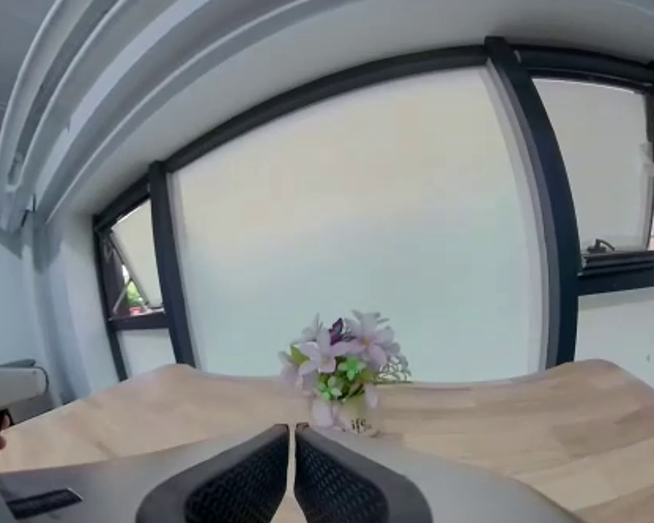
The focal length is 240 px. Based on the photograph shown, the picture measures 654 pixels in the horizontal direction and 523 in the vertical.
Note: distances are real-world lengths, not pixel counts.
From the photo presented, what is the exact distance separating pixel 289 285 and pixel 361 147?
603 mm

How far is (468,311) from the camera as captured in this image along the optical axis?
755 mm

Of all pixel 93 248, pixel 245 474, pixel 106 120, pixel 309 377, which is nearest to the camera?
pixel 245 474

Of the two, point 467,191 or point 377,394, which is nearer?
point 377,394

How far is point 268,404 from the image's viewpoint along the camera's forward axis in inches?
17.15

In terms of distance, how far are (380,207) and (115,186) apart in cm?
155.3

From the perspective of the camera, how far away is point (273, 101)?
0.93 m

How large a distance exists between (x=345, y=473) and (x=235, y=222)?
1093mm

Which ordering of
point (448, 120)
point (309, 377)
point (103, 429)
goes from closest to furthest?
point (309, 377) < point (103, 429) < point (448, 120)

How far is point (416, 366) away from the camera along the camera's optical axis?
2.615 ft

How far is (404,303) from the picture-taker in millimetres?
820

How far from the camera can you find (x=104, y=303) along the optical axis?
1328mm

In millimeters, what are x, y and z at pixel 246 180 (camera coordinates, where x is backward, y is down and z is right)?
(-1022, -372, -349)

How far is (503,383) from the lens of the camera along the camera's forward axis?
1.277ft

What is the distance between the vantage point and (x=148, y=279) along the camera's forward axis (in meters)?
1.30

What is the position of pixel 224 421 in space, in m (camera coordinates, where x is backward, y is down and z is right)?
(-0.370, 0.310, -0.197)

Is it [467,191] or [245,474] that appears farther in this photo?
[467,191]

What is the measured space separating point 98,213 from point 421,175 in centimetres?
214.2

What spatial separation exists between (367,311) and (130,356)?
1762 millimetres

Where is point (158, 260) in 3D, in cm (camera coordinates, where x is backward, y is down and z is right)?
(-109.4, -3.3, -89.5)

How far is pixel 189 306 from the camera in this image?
1131mm

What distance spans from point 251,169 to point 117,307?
1.51m
